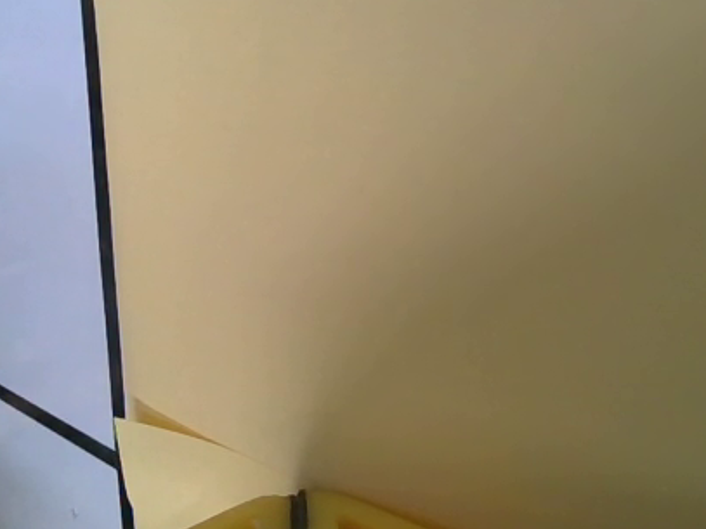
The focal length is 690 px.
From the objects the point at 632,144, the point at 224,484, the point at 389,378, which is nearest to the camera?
the point at 632,144

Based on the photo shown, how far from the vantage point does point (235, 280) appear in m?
0.094

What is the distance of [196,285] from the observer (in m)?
0.099

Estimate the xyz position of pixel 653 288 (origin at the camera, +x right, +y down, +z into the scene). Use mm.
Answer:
(26, 2, 62)

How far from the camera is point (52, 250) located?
12.0 cm

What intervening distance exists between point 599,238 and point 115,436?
0.305 feet

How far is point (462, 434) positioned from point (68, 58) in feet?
0.270

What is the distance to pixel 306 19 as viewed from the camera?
78mm

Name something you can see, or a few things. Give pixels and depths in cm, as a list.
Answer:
- paper [458,169]: 7.1 cm

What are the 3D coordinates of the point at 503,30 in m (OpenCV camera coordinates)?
(0.014, -0.022, 0.065)

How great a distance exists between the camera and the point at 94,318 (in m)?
0.117

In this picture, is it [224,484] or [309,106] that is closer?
[309,106]

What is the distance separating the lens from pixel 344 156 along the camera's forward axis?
7.9cm

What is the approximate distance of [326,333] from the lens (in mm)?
86

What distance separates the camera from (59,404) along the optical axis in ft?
0.428

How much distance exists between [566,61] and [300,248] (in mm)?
37

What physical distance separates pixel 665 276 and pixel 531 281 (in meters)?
0.012

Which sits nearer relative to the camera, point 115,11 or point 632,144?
point 632,144
